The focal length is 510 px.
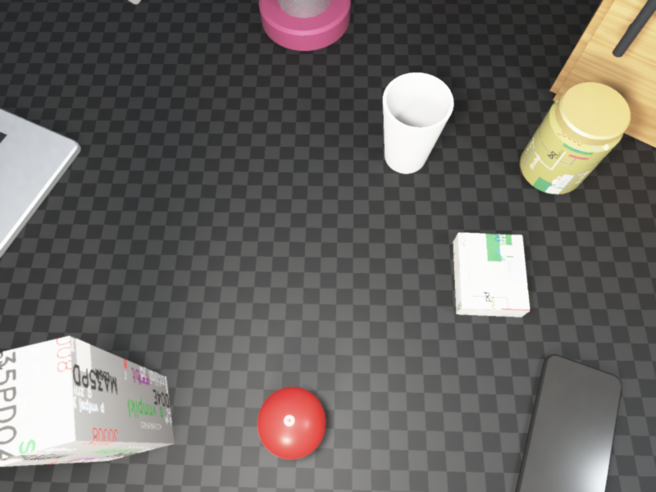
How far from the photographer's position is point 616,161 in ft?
2.010

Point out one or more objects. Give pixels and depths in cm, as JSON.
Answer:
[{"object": "jar", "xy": [575, 137], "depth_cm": 50.1}, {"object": "cup", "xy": [416, 111], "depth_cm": 58.1}, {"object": "box", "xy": [78, 405], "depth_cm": 32.5}]

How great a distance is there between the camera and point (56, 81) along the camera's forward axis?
67.1 centimetres

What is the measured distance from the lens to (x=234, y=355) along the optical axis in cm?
53.3

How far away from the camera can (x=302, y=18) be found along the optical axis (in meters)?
0.659

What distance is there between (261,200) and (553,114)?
1.087 feet

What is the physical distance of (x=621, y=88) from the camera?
0.576m

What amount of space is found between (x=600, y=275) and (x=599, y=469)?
20.1 centimetres

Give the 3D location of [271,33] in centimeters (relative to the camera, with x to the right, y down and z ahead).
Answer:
(-7.6, -28.4, 67.6)

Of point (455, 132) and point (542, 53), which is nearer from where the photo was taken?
point (455, 132)

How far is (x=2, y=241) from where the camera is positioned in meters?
0.573

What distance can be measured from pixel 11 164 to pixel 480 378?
1.949ft

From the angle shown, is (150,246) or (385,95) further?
(150,246)

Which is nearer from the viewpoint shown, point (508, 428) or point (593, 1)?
point (508, 428)

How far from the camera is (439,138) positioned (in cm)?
62.8

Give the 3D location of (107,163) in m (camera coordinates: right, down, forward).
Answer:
(-0.271, -0.101, 0.623)

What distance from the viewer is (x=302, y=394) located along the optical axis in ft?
1.540

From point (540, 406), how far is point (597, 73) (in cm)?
37.6
